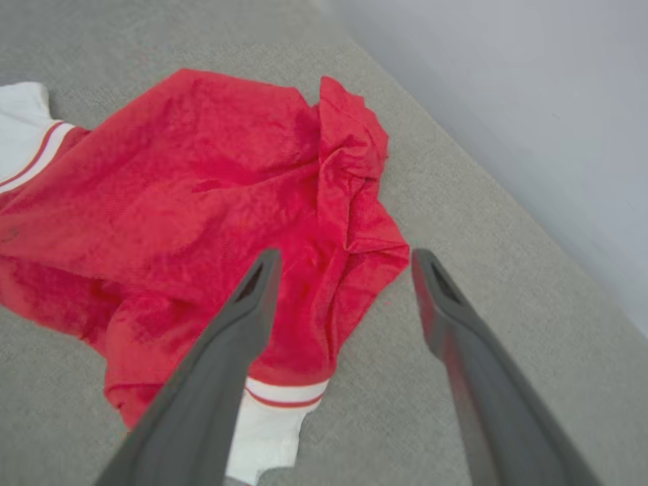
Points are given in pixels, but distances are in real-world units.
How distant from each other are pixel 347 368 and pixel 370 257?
8.7 cm

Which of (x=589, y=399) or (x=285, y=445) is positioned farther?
(x=589, y=399)

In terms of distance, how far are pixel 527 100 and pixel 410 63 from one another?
0.575ft

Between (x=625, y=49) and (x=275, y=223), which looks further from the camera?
(x=625, y=49)

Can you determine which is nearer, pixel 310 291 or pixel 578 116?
pixel 310 291

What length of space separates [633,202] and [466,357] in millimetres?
461

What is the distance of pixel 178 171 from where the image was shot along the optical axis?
247mm

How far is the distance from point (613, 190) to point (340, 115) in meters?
0.369

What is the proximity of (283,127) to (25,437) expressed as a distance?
0.282m

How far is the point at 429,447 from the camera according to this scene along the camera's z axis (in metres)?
0.248

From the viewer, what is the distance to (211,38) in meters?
0.297

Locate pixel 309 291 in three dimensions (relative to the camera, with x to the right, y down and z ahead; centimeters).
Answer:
(-1.0, 3.5, 23.8)

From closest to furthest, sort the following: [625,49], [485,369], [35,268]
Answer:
[485,369]
[35,268]
[625,49]

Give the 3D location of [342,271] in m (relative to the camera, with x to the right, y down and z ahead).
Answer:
(0.014, 0.022, 0.249)

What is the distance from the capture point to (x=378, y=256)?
258 mm

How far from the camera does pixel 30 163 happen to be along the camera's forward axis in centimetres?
24.5

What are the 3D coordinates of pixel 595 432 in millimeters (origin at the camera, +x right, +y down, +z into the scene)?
(246, 173, 276)

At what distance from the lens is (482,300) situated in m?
0.282

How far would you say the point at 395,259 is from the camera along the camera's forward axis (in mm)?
262

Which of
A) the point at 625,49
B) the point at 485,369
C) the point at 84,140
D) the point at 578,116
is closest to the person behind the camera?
the point at 485,369

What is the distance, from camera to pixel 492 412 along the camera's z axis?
59 millimetres

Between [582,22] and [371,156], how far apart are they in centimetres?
25.5

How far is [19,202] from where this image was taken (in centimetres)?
22.0
